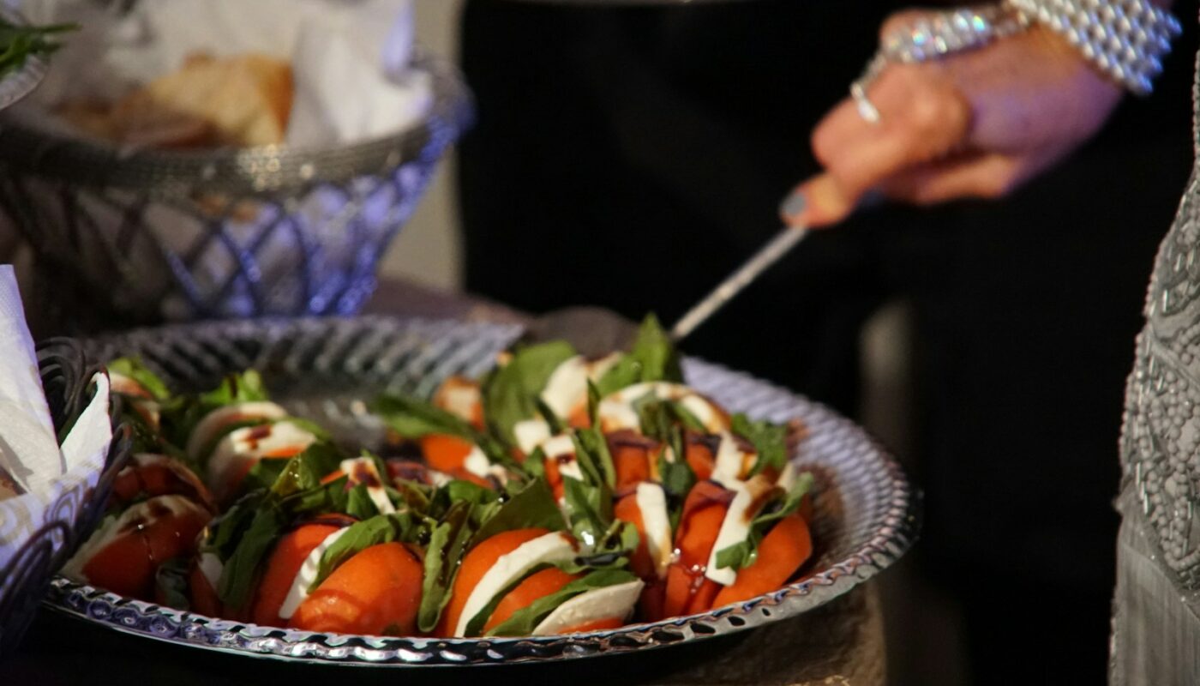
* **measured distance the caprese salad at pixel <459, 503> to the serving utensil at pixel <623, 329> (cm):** 24
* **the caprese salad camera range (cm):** 89
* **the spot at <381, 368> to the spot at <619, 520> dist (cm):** 27
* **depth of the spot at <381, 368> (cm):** 114
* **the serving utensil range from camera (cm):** 111
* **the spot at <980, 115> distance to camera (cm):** 126
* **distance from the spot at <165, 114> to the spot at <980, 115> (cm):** 47
